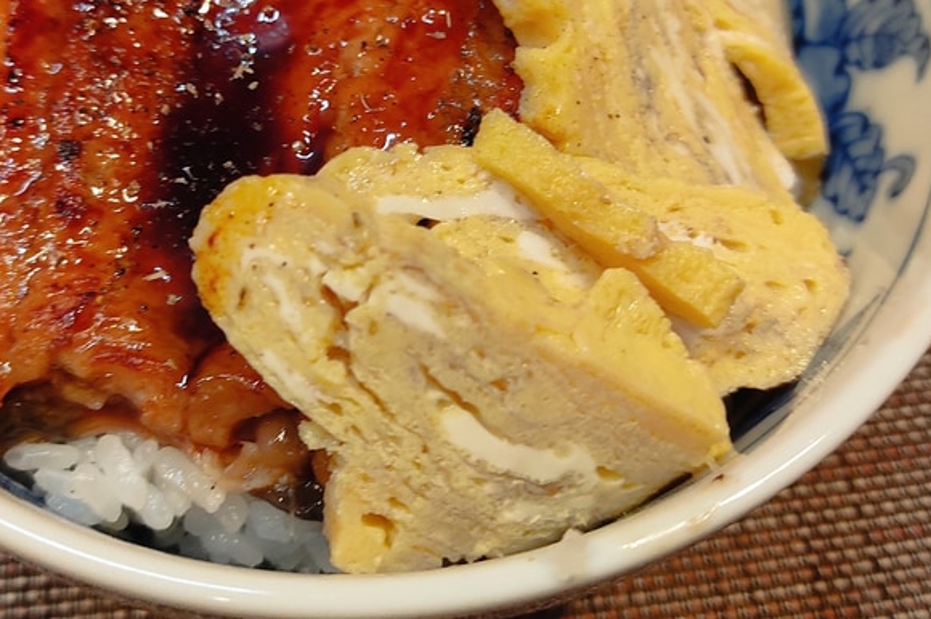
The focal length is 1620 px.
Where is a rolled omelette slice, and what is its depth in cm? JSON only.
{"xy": [448, 358], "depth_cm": 17.3}
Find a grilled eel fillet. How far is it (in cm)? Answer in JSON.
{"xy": [190, 64], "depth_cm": 21.6}
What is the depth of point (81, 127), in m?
0.209
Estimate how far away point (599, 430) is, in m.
0.175
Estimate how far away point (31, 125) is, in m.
0.208
